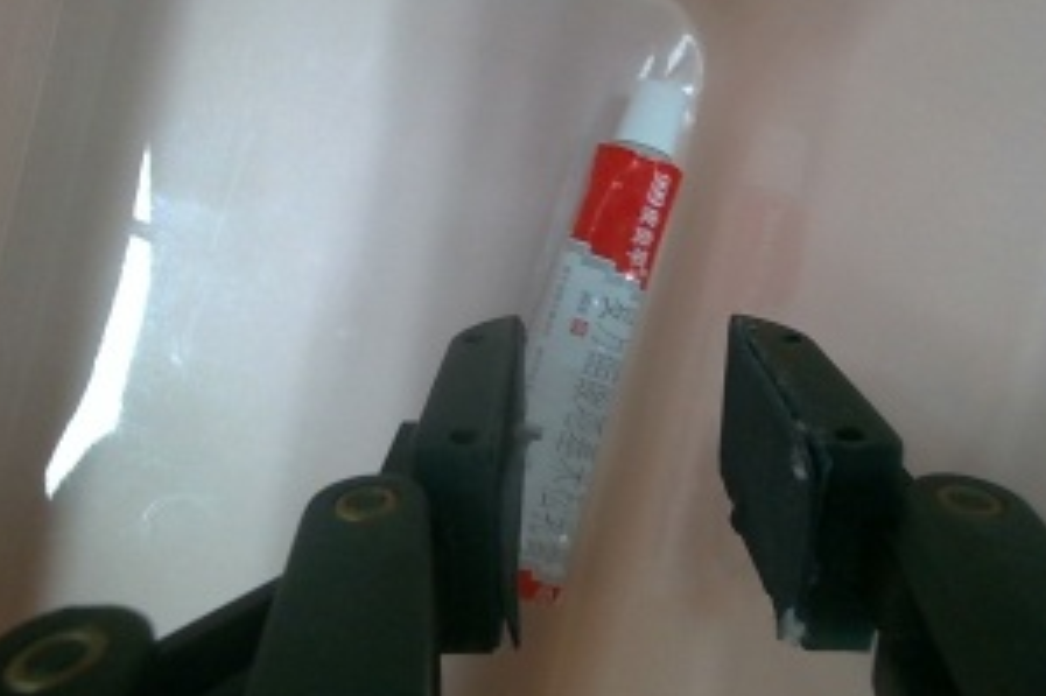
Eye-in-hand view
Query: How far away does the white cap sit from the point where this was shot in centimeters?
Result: Approx. 17.9 centimetres.
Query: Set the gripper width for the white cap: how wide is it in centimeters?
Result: Approx. 1.3 centimetres.
